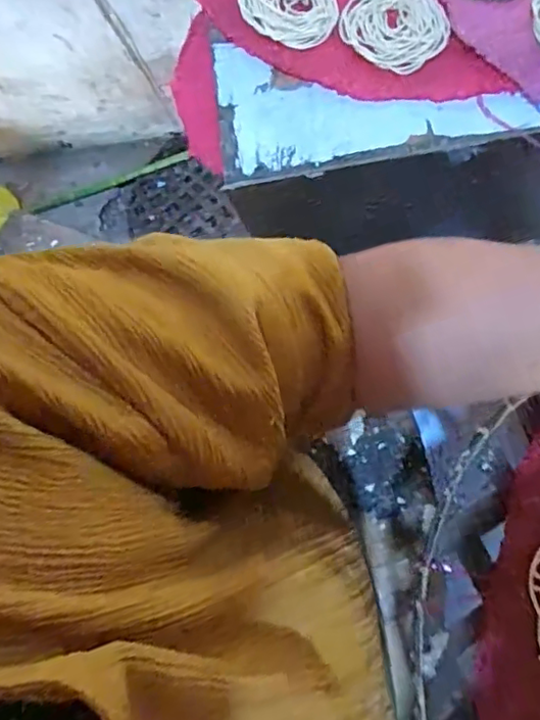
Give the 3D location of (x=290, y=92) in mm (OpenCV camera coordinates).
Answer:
(15, -190, 387)

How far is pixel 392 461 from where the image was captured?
0.571 metres

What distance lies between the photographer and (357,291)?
0.294 metres

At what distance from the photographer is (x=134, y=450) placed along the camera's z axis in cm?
22.4

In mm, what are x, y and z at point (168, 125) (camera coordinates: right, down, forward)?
(-251, -608, 1463)

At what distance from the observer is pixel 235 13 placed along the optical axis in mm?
399

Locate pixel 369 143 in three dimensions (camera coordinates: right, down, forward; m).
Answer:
(0.067, -0.147, 0.370)

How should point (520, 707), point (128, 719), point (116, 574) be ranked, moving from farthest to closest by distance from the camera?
point (520, 707), point (116, 574), point (128, 719)

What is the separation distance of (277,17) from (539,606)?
0.409m

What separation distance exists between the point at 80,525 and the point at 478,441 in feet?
0.783

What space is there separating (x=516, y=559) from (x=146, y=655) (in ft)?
0.762

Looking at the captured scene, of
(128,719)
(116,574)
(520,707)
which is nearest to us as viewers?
(128,719)

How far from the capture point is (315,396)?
0.297 m

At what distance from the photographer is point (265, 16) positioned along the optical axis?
39.2 cm

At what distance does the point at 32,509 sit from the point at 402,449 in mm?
420

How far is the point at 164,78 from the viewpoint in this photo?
127.0 cm

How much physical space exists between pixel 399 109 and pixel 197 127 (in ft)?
1.420

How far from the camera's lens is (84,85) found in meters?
1.296

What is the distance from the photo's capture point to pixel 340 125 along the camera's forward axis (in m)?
0.376

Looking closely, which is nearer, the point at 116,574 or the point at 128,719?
the point at 128,719

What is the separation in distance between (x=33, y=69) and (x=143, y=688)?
1330 millimetres
